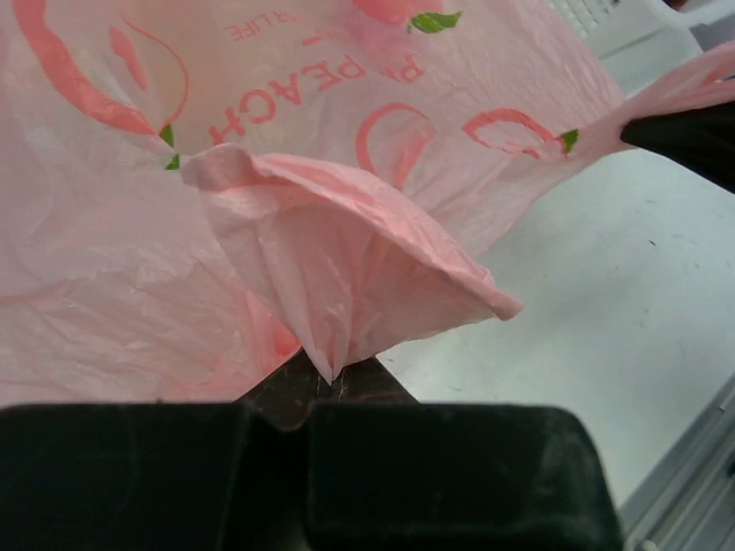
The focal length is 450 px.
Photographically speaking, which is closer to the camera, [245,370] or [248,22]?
[245,370]

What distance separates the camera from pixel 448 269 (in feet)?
0.368

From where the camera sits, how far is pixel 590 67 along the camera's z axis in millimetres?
300

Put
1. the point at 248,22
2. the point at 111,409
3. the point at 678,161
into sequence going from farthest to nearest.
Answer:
the point at 248,22
the point at 678,161
the point at 111,409

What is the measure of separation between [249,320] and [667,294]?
1.311 feet

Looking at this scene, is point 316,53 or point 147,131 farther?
point 316,53

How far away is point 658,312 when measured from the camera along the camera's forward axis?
42.2cm

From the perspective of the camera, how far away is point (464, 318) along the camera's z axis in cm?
11.8

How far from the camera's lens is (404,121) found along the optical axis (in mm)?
297

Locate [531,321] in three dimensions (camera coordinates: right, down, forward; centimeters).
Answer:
(14.0, 3.4, 36.6)

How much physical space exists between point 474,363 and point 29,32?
1.183 ft

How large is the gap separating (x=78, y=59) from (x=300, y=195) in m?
0.252

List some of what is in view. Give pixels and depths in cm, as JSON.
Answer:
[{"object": "bag", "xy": [345, 276], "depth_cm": 11.5}]

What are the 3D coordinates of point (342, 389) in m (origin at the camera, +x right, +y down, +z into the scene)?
(-0.003, 0.022, 0.089)

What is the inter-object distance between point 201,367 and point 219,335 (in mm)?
21

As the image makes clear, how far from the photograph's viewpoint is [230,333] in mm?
268

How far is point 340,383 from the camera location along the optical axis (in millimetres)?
92

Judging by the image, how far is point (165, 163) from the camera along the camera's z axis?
281 mm
